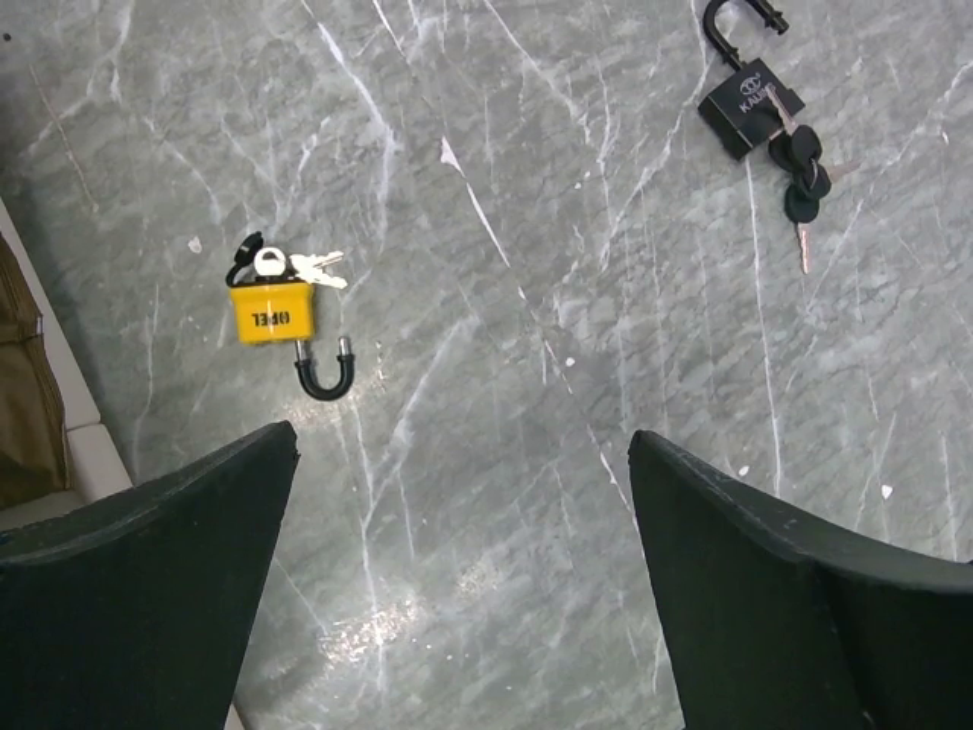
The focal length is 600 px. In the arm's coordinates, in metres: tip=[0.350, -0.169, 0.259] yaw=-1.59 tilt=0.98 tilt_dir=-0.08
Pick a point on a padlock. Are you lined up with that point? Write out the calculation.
Padlock: at (738, 110)
Going straight down, the gripper lands at: (443, 432)
Error right in the image ≈ 0.190 m
Error up in the image ≈ 0.217 m
Image right, in the arm's axes = (cos(yaw), sin(yaw)) = (cos(-1.59), sin(-1.59)) = (-0.019, -1.000)
Image up, in the arm's axes = (-sin(yaw), cos(yaw)) = (1.000, -0.019)
Move = error right × image right + error up × image up = 0.190 × (-0.019, -1.000) + 0.217 × (1.000, -0.019) = (0.213, -0.194) m
New position = tip + move = (0.350, -0.169) + (0.213, -0.194) = (0.563, -0.363) m
Distance to move = √(0.213² + (-0.194)²) = 0.288 m
Lined up (within 0.02 m)? 0.288 ≥ 0.02, so no
